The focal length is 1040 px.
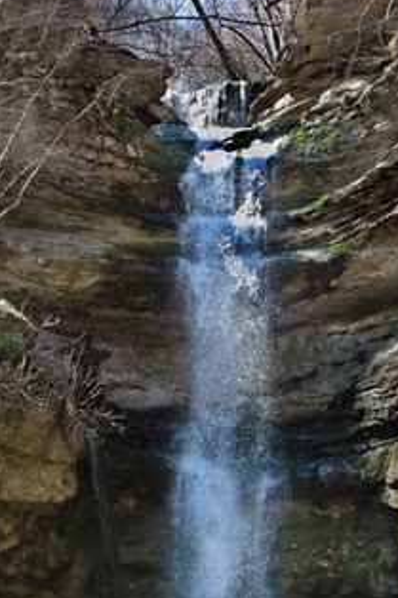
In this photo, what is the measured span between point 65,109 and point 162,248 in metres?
2.92

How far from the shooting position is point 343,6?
724 inches

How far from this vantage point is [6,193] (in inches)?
624

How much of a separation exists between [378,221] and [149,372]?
4185mm

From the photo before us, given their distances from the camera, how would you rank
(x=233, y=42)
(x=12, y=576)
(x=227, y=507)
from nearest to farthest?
(x=12, y=576) < (x=227, y=507) < (x=233, y=42)

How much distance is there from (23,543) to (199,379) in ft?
14.7

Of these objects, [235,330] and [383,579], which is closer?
[383,579]

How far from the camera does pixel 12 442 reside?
11.9m

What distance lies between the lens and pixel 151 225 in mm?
17079

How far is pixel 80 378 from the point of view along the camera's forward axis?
581 inches

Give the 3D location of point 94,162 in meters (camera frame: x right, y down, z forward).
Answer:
(-1.70, -2.21, 17.15)

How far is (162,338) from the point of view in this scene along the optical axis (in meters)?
16.5

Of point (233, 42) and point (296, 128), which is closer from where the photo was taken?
point (296, 128)

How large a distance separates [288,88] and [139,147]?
3182mm

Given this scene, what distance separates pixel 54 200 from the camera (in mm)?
16465

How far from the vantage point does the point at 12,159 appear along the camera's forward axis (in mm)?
16038

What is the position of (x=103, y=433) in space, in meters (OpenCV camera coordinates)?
(-1.37, 1.93, 15.00)

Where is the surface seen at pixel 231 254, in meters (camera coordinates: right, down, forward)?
(0.53, -0.72, 16.88)

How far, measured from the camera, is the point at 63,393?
12.4 metres

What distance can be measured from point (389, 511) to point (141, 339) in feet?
15.6

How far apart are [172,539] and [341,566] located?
2.44 metres

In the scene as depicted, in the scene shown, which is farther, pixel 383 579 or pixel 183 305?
pixel 183 305

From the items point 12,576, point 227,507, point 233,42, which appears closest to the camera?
point 12,576
